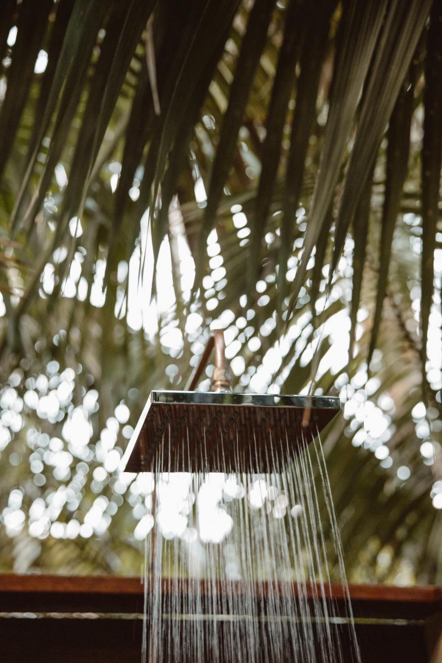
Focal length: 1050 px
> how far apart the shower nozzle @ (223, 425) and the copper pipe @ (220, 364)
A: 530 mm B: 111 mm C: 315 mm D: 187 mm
B
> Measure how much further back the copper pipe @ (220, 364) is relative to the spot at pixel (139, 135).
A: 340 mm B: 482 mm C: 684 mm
A
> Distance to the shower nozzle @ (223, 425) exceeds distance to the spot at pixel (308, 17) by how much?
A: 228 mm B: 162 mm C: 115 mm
A
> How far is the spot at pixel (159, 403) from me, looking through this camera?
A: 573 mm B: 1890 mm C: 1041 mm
C
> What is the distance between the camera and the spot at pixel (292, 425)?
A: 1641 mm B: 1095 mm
B
